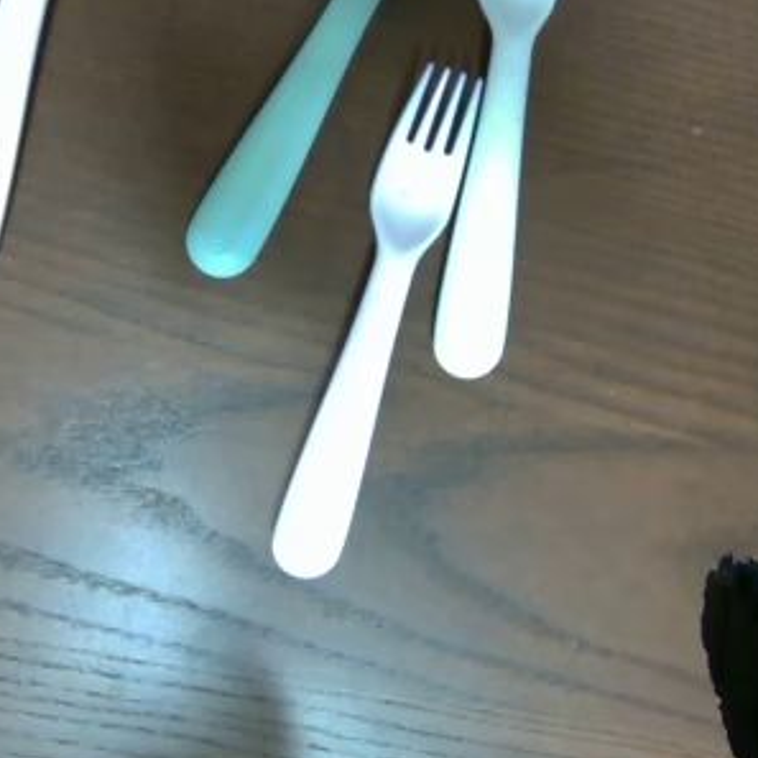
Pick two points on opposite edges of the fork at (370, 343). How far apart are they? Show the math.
Actual size ≈ 16.5 cm
Opposite edges: (303, 579), (448, 71)
Apparent size = sqrt((448 - 303)^2 + (579 - 71)^2) = 528 px
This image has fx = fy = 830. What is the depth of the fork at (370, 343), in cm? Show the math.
Depth = focal length * actual size / apparent size = 830 * 16.5 / 528 = 25.9 cm
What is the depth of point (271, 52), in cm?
25.3
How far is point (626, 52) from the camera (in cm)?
26.0
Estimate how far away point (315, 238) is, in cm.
25.7
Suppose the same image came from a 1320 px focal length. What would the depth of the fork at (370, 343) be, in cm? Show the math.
Depth = focal length * actual size / apparent size = 1320 * 16.5 / 528 = 41.2 cm
